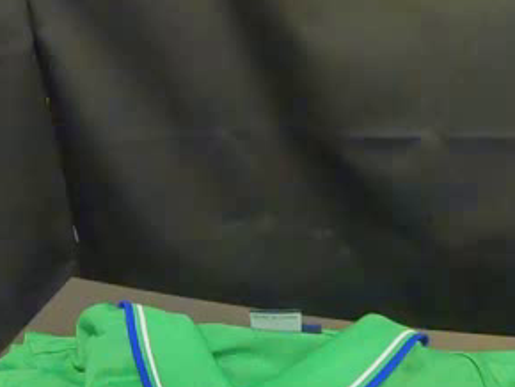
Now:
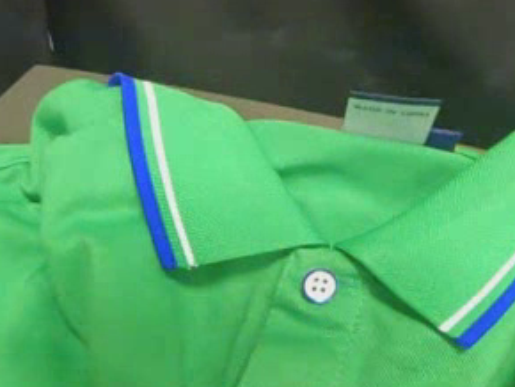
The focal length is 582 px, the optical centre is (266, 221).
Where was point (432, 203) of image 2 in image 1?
[302, 363]
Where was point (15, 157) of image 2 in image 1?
[67, 345]
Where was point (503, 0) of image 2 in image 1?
[446, 169]
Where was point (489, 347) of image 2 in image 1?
out of view
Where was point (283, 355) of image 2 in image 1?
out of view
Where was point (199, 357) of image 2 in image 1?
out of view
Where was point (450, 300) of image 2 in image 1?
out of view
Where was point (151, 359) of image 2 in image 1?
out of view
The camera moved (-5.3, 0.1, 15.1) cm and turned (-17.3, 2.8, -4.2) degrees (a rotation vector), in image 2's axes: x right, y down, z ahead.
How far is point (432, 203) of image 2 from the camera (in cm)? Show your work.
Same point in image 1: (302, 363)
Lens distortion: too large to triangulate
Depth ≈ 18.3 cm
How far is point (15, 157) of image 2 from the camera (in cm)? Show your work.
Same point in image 1: (67, 345)
Lens distortion: too large to triangulate
Depth ≈ 22.6 cm
